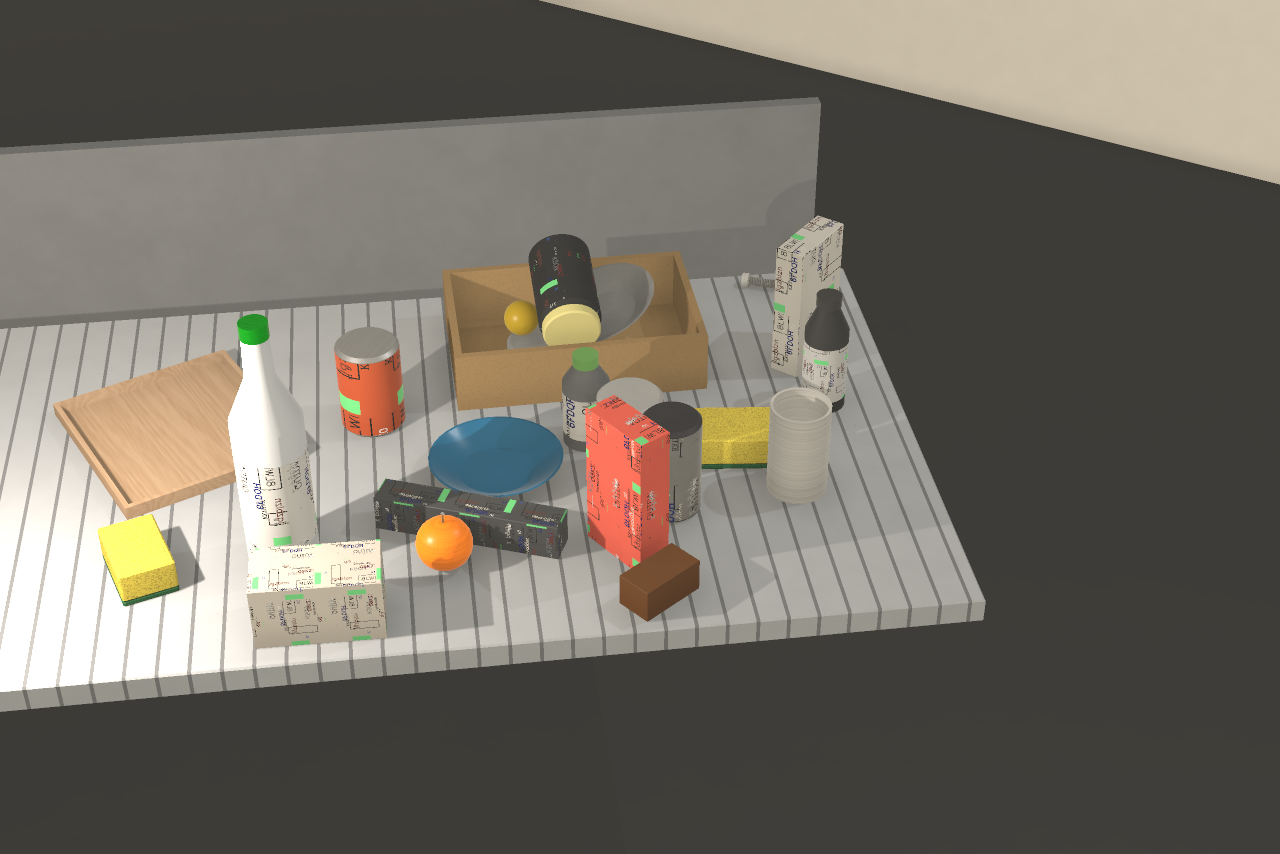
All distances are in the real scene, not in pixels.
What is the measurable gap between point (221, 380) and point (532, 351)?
390mm

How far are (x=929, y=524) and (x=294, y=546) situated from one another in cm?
68.6

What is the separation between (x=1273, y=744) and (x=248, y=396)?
5.564 ft

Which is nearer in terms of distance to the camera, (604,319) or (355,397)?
(355,397)

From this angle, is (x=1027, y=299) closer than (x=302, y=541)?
No

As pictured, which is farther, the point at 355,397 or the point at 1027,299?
the point at 1027,299

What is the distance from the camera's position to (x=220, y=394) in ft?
7.592

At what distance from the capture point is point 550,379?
2286 millimetres

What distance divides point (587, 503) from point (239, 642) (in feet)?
1.287

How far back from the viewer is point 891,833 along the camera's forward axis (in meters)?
2.714

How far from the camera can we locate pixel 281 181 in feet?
8.582

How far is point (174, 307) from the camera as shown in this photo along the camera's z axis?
2.706m

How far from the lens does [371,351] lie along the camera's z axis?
2.196 m

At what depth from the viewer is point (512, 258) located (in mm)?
2735

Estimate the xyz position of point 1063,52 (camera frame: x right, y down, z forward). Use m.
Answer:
(0.953, -0.843, 4.350)

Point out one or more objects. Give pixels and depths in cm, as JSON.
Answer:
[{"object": "jar", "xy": [565, 290], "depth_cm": 227.2}]

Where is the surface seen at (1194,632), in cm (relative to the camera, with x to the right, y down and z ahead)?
(87.6, 32.5, 305.5)

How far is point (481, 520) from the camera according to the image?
2065 mm
